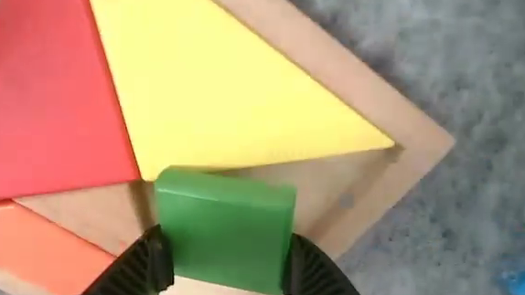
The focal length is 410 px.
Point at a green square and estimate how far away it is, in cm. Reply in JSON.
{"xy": [228, 225], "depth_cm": 10.4}
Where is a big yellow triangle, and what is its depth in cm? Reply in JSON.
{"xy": [211, 99], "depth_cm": 10.4}
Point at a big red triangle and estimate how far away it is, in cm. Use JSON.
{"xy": [34, 126], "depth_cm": 10.8}
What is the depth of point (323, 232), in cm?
12.5
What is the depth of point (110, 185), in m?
0.116
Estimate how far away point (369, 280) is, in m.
0.142
